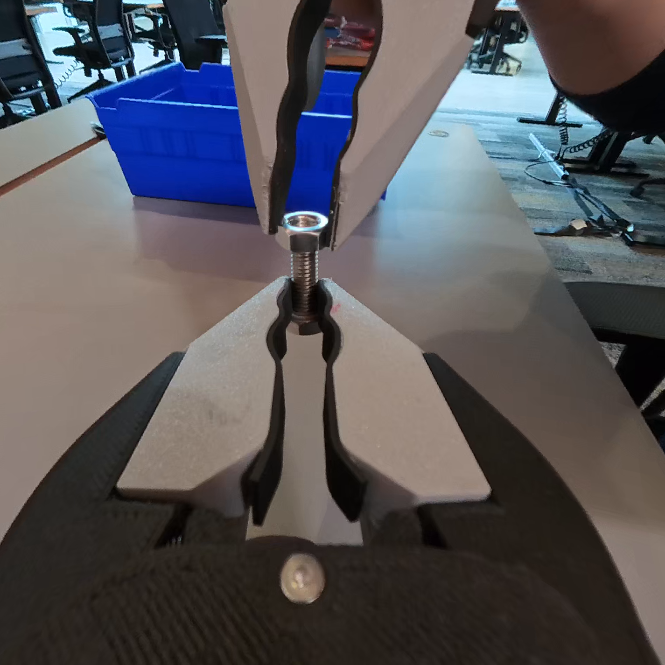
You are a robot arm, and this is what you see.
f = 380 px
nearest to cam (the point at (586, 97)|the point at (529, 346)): The point at (586, 97).
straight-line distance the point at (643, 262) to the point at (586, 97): 2.092 m.
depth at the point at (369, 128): 0.101 m.
